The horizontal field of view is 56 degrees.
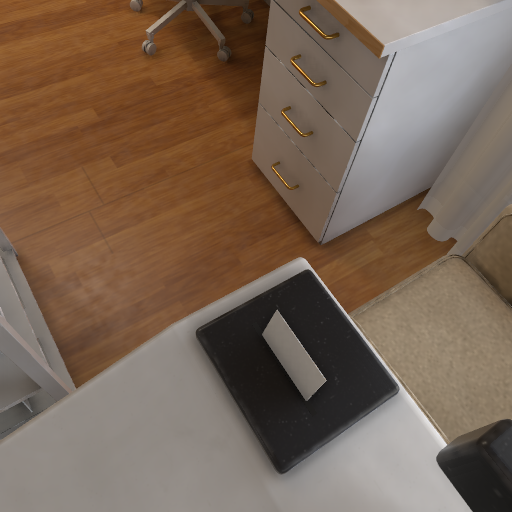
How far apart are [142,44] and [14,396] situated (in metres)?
1.573

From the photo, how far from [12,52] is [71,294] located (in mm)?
1172

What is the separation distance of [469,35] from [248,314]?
102.6cm

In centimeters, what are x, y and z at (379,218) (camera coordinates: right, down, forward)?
(44.2, -13.4, 170.9)

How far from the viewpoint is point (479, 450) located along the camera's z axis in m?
0.242

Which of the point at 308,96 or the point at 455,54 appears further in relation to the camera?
the point at 308,96

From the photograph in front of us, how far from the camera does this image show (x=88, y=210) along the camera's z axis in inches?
63.60

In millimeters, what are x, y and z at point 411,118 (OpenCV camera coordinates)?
(408, -361, 1253)

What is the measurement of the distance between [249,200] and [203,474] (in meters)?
1.411

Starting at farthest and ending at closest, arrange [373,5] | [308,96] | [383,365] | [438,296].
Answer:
[308,96], [438,296], [373,5], [383,365]

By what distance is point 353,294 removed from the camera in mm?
1545

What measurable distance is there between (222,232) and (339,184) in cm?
46.5

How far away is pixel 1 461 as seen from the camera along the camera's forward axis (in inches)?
14.08

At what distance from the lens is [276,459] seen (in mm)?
319

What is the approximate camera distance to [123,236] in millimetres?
1577

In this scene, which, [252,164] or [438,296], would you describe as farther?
[252,164]

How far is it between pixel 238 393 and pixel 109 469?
0.108 meters

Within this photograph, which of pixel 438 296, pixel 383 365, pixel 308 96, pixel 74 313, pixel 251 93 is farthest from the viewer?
pixel 251 93

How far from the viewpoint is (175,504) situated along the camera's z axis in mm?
327

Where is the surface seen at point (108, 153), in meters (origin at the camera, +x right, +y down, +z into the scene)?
(-0.540, -0.375, 1.747)

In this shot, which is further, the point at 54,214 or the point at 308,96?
the point at 54,214

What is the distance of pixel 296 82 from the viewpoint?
129.7 centimetres

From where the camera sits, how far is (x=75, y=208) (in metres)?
1.615
